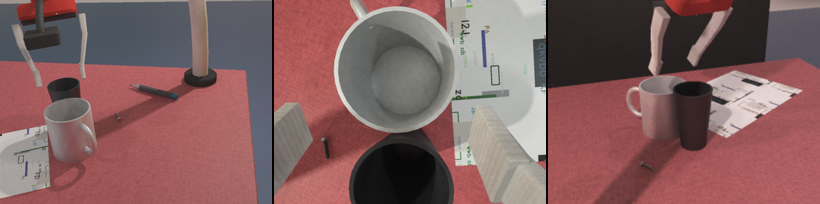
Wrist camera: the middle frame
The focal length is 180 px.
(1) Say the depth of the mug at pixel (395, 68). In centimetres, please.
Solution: 21.9 cm or so.
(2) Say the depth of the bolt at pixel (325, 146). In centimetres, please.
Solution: 22.6 cm or so.
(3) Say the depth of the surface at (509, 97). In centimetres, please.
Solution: 21.8 cm or so.
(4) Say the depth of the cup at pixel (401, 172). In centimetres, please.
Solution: 19.3 cm or so.
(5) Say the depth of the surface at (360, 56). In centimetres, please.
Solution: 16.5 cm or so.
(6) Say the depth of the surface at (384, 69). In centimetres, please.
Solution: 22.0 cm or so.
